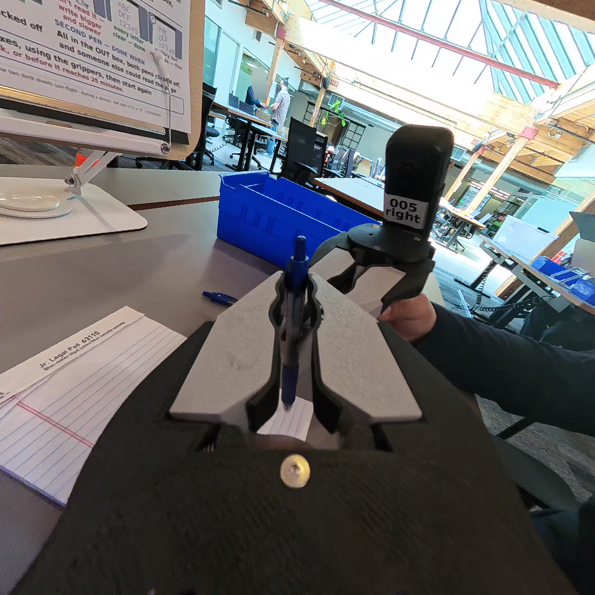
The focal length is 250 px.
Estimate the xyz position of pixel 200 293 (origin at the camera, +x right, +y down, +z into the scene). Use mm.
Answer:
(-118, -5, 304)

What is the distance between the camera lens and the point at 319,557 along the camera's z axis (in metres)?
0.040

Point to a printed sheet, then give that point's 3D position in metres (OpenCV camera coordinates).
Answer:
[96,64], at (-0.189, -0.220, 0.235)

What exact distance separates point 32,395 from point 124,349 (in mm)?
58

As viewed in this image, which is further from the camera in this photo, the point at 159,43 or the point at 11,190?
the point at 11,190

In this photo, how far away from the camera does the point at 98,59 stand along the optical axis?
235 mm

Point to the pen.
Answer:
(291, 380)

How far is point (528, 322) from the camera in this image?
2.230 metres

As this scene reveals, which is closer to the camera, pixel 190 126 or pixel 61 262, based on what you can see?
pixel 61 262

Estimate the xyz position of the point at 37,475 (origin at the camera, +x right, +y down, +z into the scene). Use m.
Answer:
(-0.140, 0.096, 0.134)

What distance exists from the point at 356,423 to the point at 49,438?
0.190 metres

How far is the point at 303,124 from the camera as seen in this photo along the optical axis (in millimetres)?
2358

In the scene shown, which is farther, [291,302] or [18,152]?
[18,152]

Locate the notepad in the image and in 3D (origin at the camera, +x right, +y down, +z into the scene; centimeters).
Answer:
[74, 396], at (-15.2, 6.7, 17.0)

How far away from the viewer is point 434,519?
0.044m

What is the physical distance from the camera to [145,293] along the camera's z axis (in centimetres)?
27.1

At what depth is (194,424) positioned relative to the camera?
0.062m

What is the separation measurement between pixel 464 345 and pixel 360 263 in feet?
0.648

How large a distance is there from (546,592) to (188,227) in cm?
47.8

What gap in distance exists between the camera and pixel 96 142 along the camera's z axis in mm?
242
